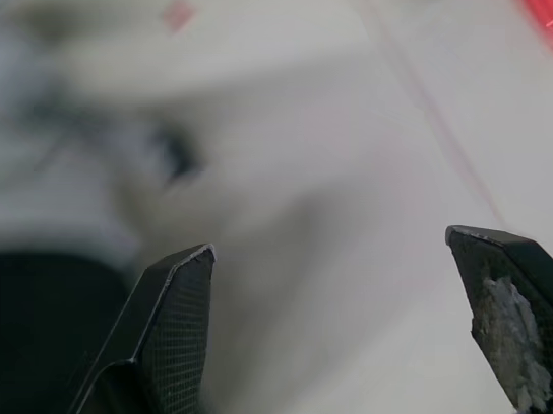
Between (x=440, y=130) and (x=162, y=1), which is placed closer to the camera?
(x=162, y=1)

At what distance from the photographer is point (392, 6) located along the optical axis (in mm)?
290

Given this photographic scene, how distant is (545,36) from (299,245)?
369mm

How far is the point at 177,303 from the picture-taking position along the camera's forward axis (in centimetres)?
7.7

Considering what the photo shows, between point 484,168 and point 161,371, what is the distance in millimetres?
278

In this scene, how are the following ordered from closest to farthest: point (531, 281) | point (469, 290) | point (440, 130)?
1. point (531, 281)
2. point (469, 290)
3. point (440, 130)

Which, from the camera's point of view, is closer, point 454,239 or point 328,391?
point 454,239

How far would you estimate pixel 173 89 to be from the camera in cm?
19.0

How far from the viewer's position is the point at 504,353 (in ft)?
0.242

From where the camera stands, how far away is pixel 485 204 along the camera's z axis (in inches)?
10.56

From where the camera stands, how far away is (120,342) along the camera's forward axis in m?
0.062

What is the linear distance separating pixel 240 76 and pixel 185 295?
15.3 centimetres

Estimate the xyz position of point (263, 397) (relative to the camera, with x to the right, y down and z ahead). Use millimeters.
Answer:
(-5, 78, 161)

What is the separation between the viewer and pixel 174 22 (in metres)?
0.202

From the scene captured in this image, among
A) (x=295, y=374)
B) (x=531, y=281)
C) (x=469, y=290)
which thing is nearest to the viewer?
(x=531, y=281)

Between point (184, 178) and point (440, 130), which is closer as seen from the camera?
point (184, 178)

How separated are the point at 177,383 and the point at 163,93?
14.6 centimetres

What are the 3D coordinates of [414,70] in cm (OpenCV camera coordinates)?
(9.7, -9.6, 27.8)

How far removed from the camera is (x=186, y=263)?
0.285 feet

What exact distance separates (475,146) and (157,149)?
0.735 feet

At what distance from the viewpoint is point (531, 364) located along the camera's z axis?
6.6cm

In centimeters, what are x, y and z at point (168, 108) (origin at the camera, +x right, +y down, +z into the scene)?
(-4.9, -4.5, 18.6)

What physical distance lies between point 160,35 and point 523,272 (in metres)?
0.188
